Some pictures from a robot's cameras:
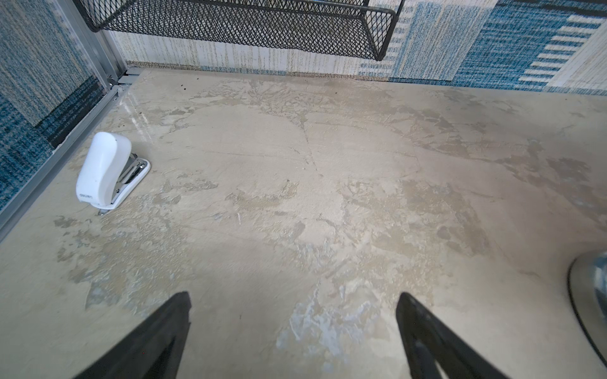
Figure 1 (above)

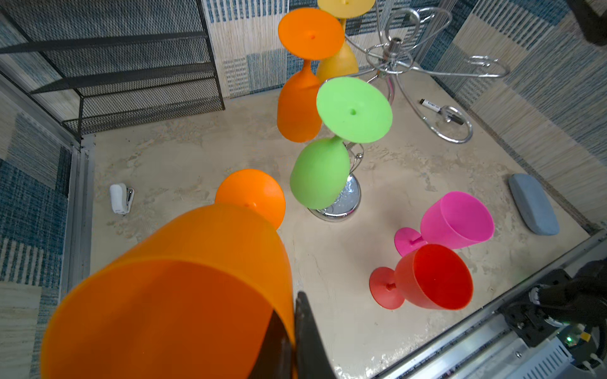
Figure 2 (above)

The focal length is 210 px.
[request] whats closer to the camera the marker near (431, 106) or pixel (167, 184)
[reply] pixel (167, 184)
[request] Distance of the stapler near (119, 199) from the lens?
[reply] about 452 mm
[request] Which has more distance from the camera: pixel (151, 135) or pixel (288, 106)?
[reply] pixel (151, 135)
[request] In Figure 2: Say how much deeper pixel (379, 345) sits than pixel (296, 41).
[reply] about 155 mm
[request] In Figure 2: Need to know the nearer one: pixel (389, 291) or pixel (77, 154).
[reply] pixel (389, 291)
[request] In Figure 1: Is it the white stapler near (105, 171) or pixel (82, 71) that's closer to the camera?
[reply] the white stapler near (105, 171)
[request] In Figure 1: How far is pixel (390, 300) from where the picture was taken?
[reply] about 165 mm
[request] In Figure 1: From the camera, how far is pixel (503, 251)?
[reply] about 197 mm
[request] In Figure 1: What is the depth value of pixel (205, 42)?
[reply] about 361 mm
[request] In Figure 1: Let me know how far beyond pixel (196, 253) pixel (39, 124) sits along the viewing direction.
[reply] about 99 mm
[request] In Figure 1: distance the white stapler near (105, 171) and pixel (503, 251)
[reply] about 358 mm
